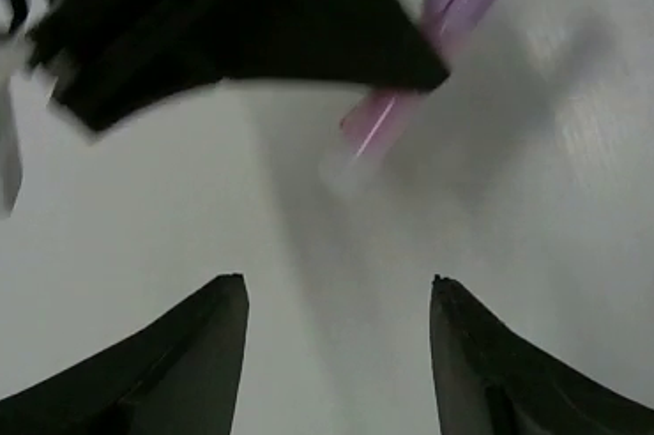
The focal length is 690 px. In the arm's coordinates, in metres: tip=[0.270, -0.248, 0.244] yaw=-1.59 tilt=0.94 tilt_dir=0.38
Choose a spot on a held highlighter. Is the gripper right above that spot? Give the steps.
Held highlighter: pixel (437, 25)
Going straight down, the gripper lands at: (564, 234)
Error right in the picture: about -0.018 m
Error up in the picture: about 0.082 m
Picture right, in the arm's axes = (cos(yaw), sin(yaw)) = (cos(-1.59), sin(-1.59)) = (-0.019, -1.000)
Picture up, in the arm's axes = (-sin(yaw), cos(yaw)) = (1.000, -0.019)
Move = error right * picture right + error up * picture up = -0.018 * (-0.019, -1.000) + 0.082 * (1.000, -0.019) = (0.082, 0.016) m
New position = tip + move = (0.270, -0.248) + (0.082, 0.016) = (0.352, -0.232) m
Length of the move = sqrt(0.082^2 + 0.016^2) = 0.084 m
Lined up (within 0.02 m)? 0.084 >= 0.02, so no
